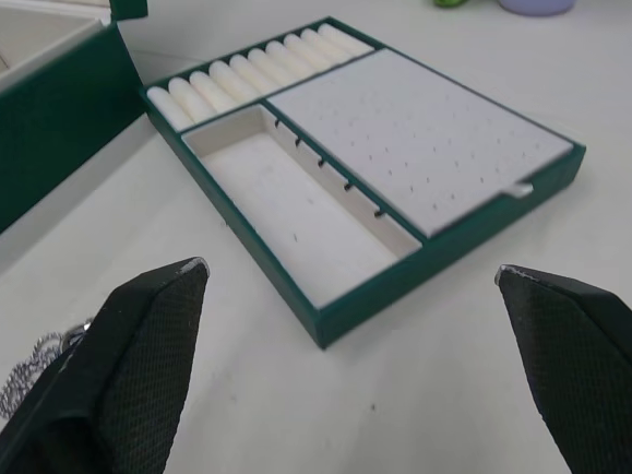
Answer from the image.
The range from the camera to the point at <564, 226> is 0.202 meters.
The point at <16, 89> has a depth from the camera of 0.216 meters.
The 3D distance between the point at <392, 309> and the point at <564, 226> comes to 0.097 meters.
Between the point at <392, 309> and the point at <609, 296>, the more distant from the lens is the point at <392, 309>.
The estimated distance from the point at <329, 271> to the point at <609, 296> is 0.126 meters.
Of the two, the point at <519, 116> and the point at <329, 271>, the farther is the point at <519, 116>.
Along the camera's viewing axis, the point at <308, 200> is 0.223 meters out.
